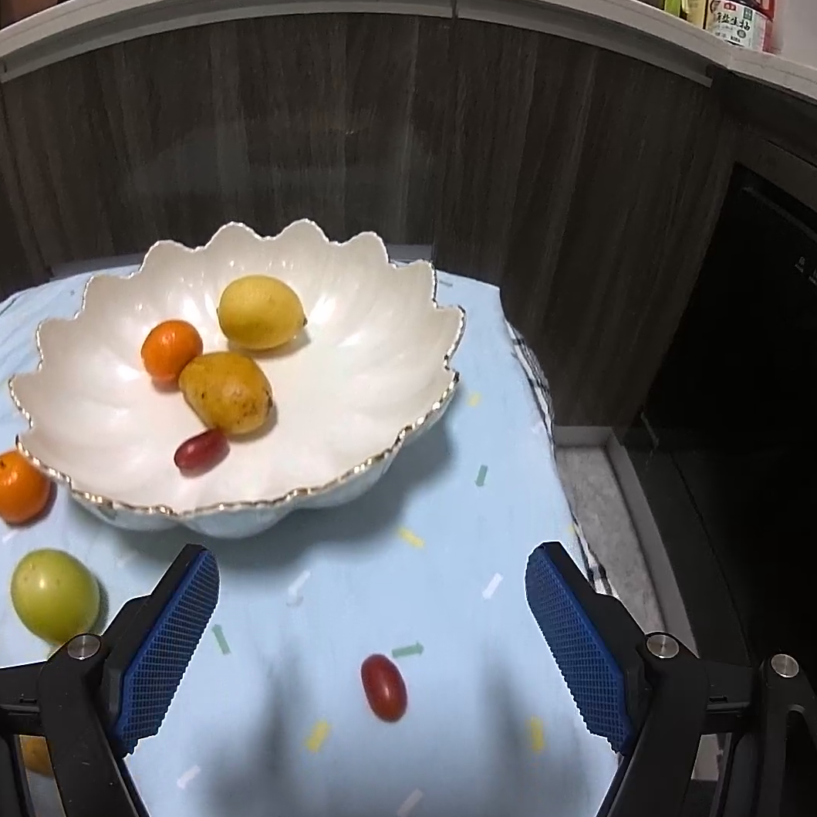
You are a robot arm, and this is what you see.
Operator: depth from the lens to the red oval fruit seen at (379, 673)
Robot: 18.6 cm
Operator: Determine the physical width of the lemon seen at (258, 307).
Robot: 5.9 cm
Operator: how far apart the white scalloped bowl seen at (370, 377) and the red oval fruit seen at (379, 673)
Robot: 19.6 cm
